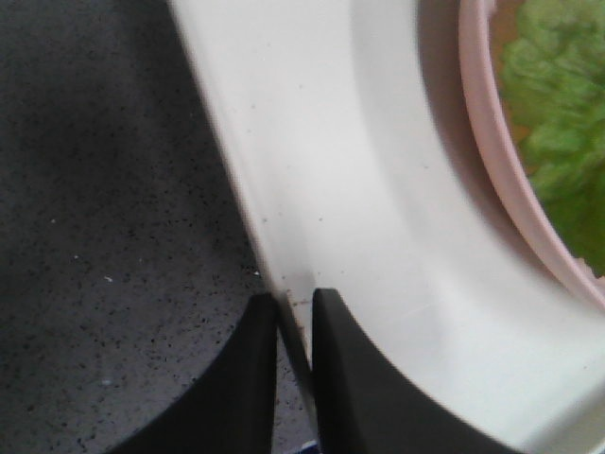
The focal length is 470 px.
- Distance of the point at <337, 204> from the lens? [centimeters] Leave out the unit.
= 14.0
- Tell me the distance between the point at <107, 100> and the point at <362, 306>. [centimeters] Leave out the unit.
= 19.7
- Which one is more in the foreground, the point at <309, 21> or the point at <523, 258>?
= point at <309, 21>
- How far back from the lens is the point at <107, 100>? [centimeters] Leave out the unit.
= 26.4
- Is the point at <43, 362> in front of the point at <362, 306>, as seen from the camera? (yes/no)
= no
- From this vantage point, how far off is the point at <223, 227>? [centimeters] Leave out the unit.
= 26.0
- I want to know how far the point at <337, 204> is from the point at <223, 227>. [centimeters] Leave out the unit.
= 13.1
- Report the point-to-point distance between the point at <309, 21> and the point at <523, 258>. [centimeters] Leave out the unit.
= 10.8
